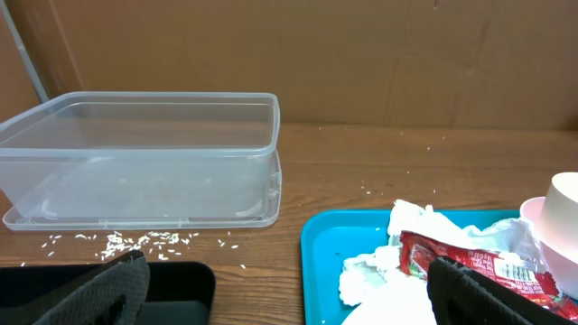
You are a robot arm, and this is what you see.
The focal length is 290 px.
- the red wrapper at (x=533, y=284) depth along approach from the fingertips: 11.5 cm
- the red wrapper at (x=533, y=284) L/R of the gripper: right
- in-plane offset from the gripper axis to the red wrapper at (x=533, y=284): right 21.7 cm, down 13.9 cm
